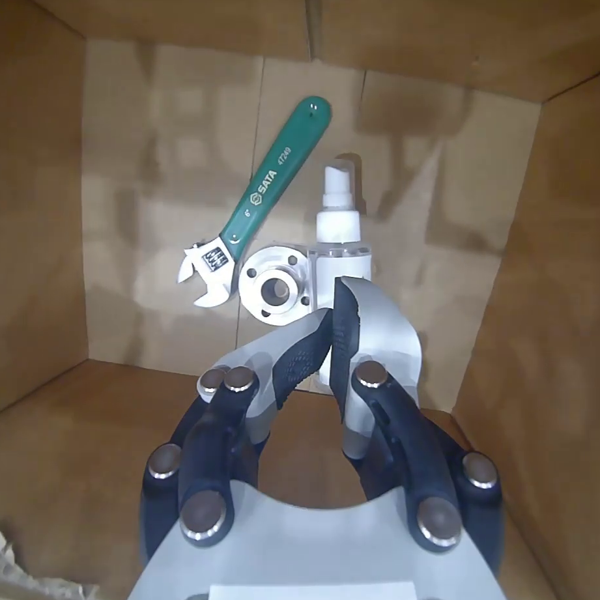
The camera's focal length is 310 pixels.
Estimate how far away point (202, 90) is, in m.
0.190
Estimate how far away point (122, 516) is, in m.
0.130
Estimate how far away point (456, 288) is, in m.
0.220
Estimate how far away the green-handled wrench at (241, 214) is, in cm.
20.0
